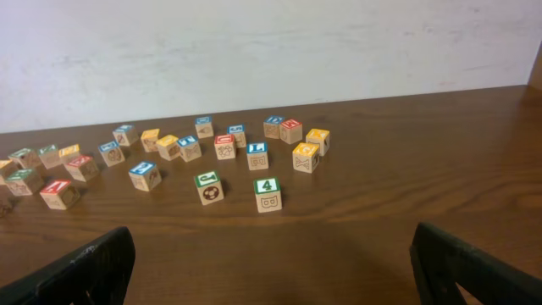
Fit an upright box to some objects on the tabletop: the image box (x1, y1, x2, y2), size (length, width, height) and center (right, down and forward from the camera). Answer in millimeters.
- wooden alphabet block: [253, 177, 282, 213]; [30, 22, 32]; [-3, 54, 341] mm

